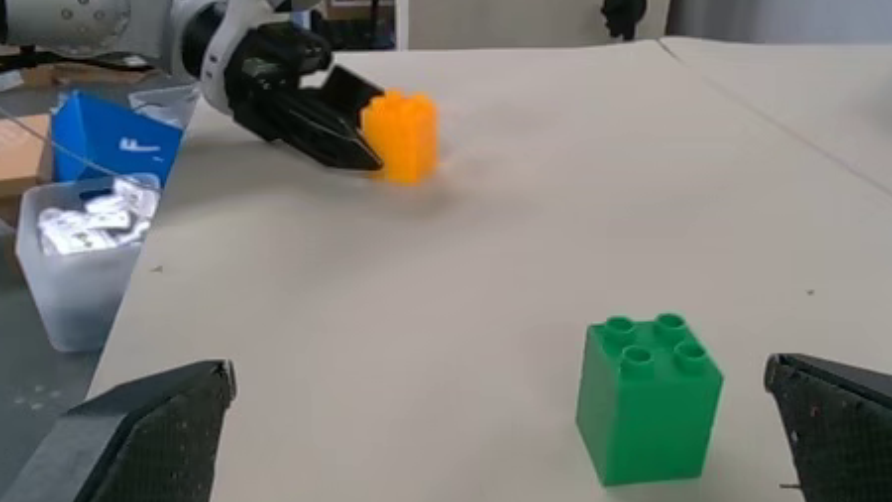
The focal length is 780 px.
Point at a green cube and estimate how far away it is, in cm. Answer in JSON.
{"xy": [649, 395], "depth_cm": 21.6}
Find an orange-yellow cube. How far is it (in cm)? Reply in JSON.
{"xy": [397, 124], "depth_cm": 41.1}
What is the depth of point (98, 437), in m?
0.074
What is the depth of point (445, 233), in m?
0.374
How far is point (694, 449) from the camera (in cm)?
22.9
